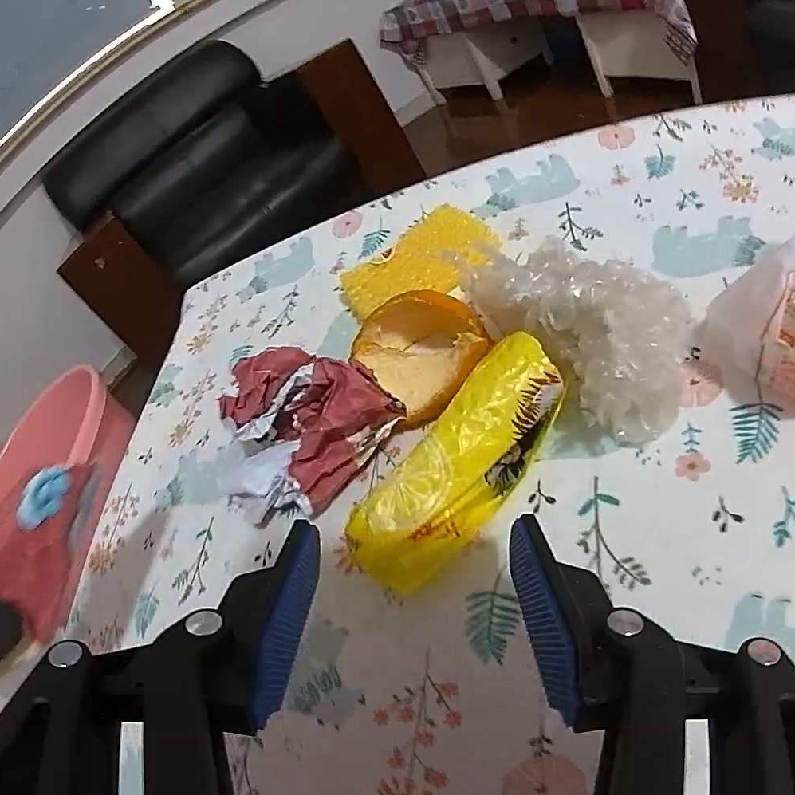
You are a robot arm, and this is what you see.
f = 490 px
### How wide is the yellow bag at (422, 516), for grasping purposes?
33 millimeters.

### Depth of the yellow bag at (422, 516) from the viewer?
150 millimeters.

